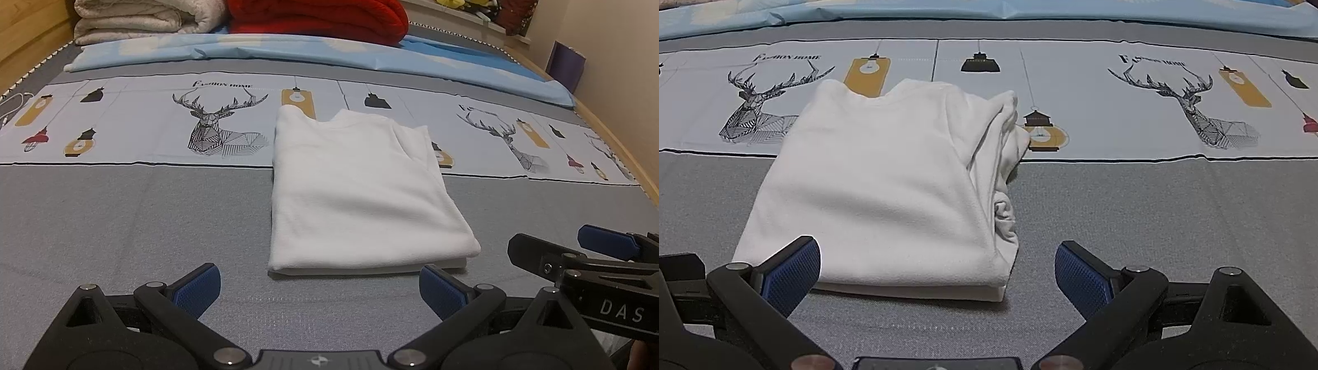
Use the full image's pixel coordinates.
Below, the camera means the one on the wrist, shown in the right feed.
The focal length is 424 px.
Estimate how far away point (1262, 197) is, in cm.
36.4
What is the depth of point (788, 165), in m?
0.37
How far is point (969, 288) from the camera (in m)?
0.29
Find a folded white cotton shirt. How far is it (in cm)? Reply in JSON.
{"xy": [887, 185], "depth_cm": 34.6}
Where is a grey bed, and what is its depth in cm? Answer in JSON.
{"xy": [1195, 218], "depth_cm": 35.3}
